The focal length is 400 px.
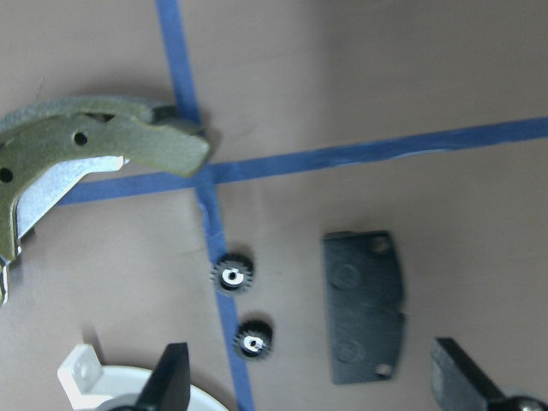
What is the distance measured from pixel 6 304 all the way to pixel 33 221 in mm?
66

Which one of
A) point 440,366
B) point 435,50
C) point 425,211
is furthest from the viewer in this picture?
point 425,211

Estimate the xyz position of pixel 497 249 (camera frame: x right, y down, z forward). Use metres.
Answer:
(0.115, 0.022, 0.207)

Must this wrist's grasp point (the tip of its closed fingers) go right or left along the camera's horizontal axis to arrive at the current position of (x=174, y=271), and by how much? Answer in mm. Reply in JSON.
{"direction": "left", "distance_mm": 68}

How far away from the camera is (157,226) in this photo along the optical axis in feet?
0.69

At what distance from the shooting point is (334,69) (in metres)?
0.18

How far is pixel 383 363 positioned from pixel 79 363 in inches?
6.55

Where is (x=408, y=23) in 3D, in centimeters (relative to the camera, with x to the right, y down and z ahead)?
(5.9, -8.1, 17.5)

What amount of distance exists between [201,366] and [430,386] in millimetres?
136

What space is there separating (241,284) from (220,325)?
0.03m

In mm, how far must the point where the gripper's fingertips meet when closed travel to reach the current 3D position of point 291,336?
68

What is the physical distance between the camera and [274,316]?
223 mm

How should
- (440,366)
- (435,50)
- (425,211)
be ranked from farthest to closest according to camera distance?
(425,211)
(435,50)
(440,366)

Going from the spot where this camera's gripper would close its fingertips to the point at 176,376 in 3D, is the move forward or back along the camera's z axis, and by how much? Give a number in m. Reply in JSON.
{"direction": "back", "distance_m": 0.032}

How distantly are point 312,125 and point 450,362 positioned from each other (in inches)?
4.56

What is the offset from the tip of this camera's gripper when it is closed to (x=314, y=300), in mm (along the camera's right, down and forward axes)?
(9, -6, 59)

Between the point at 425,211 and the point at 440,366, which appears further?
the point at 425,211

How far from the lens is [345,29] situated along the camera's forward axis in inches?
6.97

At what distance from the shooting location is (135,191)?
0.20m

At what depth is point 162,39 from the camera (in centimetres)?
18.1

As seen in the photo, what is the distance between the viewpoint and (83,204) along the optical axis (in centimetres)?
20.6

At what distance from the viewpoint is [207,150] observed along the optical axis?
178 mm

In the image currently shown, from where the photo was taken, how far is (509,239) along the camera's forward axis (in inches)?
8.06

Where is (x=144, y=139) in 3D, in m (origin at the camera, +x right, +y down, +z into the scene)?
(-0.057, -0.029, 0.172)

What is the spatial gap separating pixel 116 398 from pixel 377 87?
0.21m

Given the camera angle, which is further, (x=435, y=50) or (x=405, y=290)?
(x=405, y=290)
